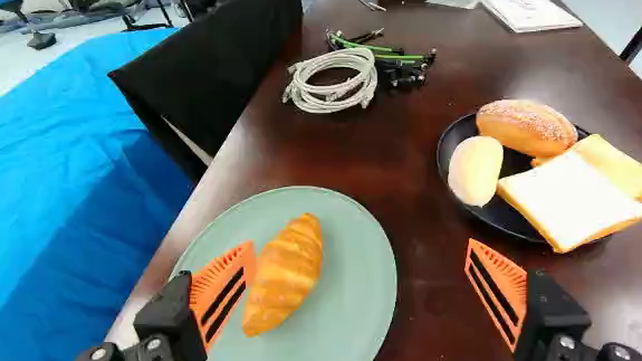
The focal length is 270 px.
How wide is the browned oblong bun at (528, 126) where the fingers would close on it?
0.073 metres
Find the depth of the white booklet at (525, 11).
About 0.733 metres from the camera.
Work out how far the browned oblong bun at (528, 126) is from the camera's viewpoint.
The camera is 0.362 metres from the browned oblong bun at (528, 126).
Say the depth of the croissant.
Estimated at 0.279 metres.
